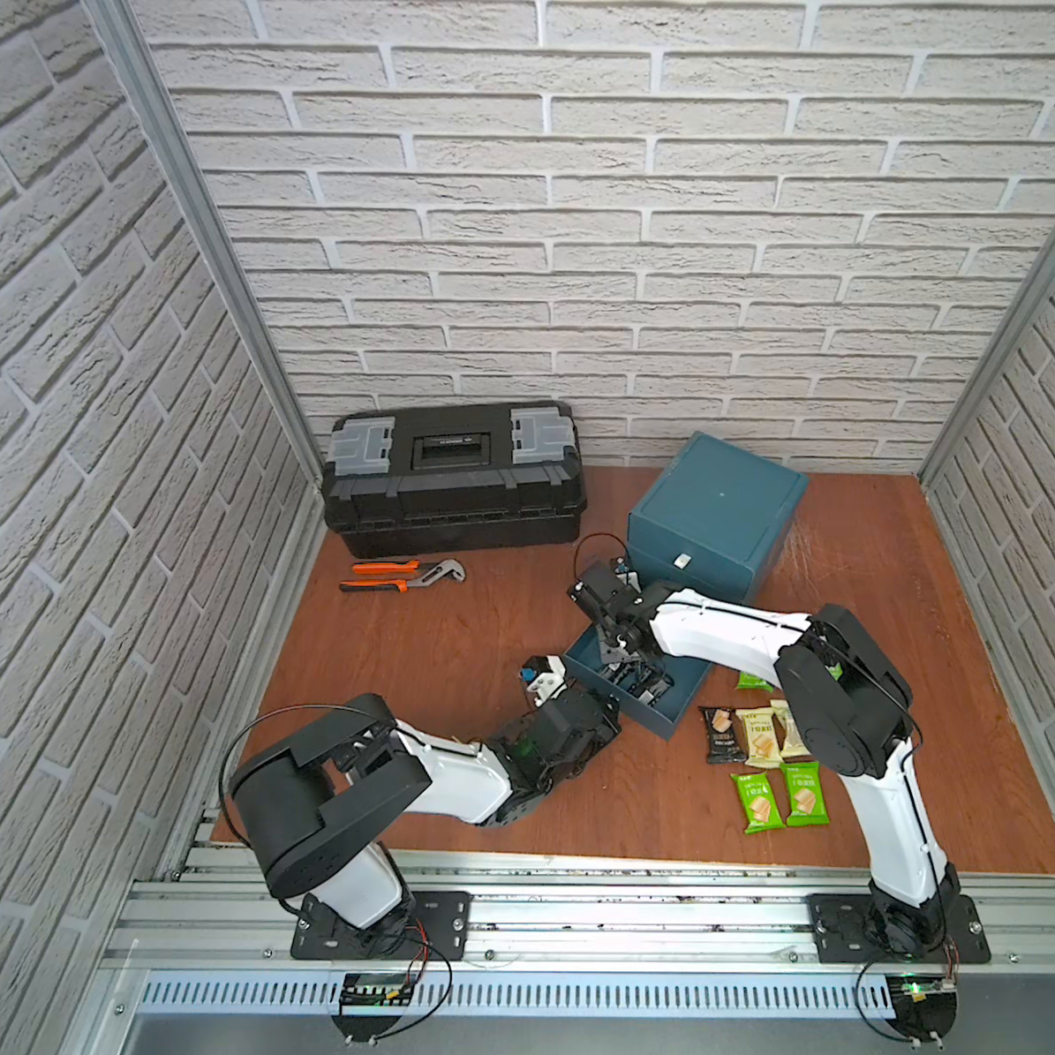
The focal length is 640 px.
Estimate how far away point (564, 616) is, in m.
1.036
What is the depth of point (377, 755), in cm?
51.3
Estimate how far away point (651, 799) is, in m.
0.858
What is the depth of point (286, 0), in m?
0.713
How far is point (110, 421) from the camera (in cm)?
72.5
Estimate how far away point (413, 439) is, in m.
1.030
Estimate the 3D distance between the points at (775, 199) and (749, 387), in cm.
32.1
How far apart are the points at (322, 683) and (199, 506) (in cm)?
30.8
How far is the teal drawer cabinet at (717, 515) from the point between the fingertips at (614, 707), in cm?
30.6
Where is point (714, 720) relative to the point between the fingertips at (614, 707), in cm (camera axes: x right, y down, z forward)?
14.2, 2.0, 0.5
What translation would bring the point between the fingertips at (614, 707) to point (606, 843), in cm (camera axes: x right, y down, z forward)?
-1.4, 15.3, -8.1
